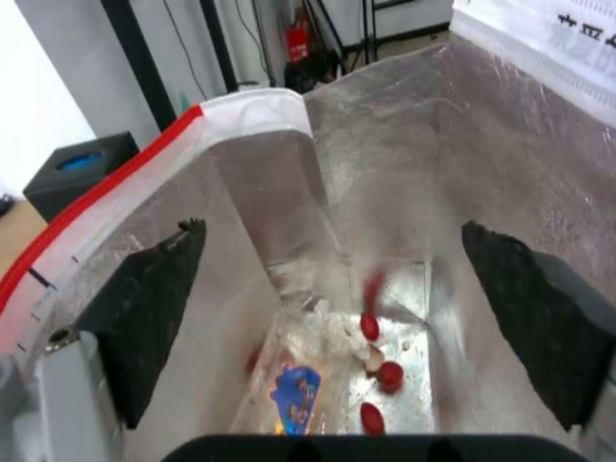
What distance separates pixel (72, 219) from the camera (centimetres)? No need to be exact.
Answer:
19
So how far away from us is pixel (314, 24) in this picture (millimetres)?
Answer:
2812
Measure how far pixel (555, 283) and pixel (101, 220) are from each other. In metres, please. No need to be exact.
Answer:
0.24
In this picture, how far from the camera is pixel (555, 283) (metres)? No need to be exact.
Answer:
0.08
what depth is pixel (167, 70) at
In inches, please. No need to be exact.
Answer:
39
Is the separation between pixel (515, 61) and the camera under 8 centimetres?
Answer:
no
